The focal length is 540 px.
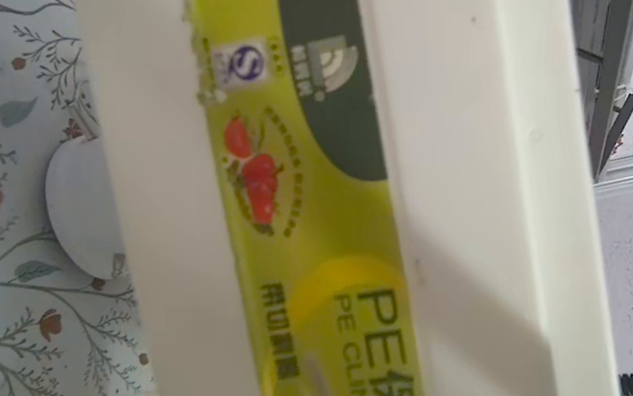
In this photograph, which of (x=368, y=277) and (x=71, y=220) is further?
(x=71, y=220)

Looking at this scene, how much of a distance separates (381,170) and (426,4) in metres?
0.03

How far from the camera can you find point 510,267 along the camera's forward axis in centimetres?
9.0

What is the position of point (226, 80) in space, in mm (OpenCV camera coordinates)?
(-15, -19, 91)

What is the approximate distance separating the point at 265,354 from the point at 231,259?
17 mm

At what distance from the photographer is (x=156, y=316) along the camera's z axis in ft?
0.33

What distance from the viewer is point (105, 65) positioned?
0.310 ft

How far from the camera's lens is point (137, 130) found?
0.10m

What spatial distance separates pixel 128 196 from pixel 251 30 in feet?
0.11

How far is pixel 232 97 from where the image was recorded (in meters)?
0.09

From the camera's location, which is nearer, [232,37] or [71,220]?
[232,37]

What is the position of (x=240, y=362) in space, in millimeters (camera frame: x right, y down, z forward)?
(-13, 27, 100)

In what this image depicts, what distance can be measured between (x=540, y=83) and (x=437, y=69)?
0.02 meters

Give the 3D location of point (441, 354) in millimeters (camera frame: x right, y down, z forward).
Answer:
(22, 25, 93)

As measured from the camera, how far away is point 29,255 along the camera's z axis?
1.056ft

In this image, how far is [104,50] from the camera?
0.09m

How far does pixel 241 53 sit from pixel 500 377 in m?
0.07

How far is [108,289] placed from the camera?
36.8 cm

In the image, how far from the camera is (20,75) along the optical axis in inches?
13.40
